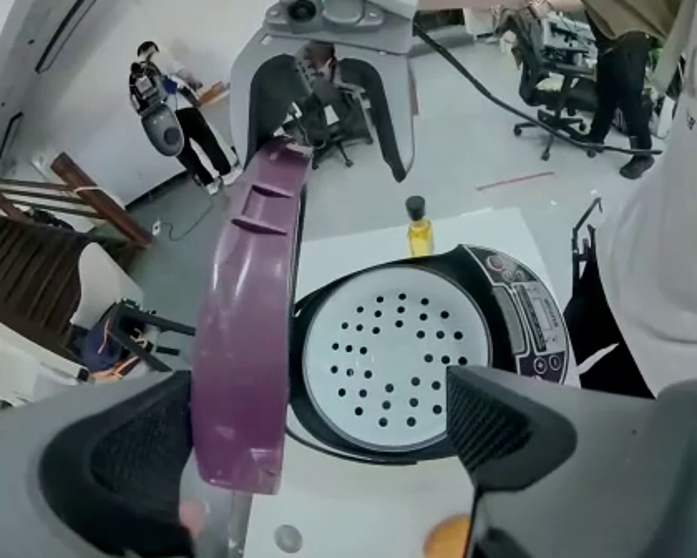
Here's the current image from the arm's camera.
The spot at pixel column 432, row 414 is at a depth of 11.4in.
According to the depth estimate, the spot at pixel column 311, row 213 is 78.9in from the camera.
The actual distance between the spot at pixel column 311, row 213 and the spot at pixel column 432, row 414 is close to 74.9in.
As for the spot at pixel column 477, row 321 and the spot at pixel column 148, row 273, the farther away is the spot at pixel column 148, row 273.
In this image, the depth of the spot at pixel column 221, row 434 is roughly 2.6in.
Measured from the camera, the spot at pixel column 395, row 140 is 5.9in away.
